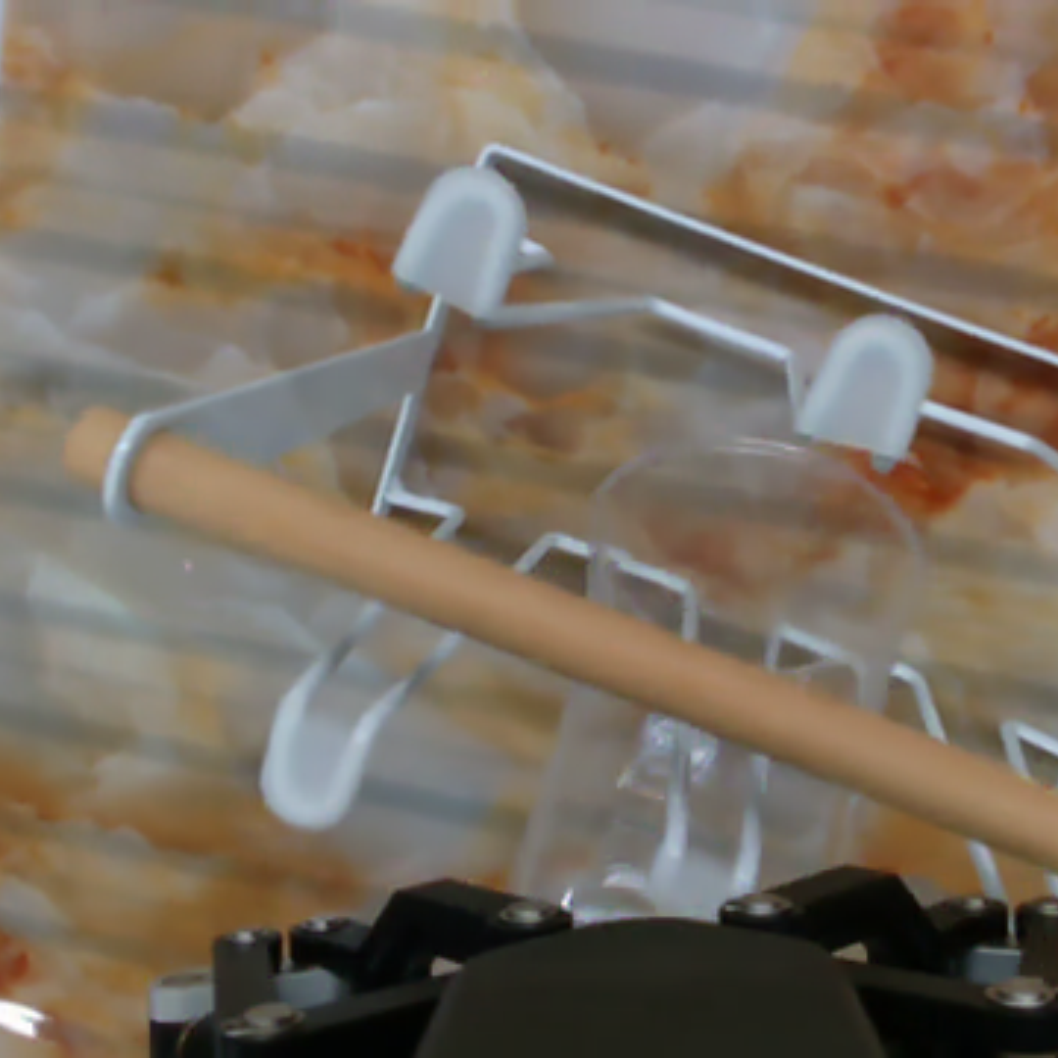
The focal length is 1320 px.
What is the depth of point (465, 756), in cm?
44.3
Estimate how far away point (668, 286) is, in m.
0.394
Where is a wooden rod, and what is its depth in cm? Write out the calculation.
Pixel: (274, 518)
Opposite edges: (748, 744), (775, 675)
Size in pixels = sqrt((775 - 748)**2 + (744 - 675)**2) = 74 px
Real size ~ 1.2 cm
Distance = focal length * real size / size in pixels = 1320 * 1.2 / 74 = 21.4 cm
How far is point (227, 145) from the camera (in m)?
0.399
